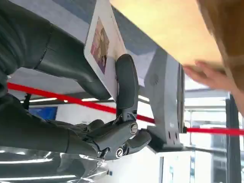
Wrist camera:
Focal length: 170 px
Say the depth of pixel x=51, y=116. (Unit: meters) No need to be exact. 4.8 meters
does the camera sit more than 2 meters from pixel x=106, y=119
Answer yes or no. Yes
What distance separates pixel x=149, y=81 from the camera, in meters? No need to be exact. 1.4 meters
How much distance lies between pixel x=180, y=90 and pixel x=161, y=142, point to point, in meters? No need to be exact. 0.7 meters
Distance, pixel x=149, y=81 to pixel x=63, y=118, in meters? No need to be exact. 3.8 meters
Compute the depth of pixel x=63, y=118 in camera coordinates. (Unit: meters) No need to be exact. 4.5 meters
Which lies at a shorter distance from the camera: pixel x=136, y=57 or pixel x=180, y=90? Pixel x=180, y=90
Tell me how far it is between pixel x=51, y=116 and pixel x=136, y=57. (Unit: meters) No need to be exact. 3.6 meters
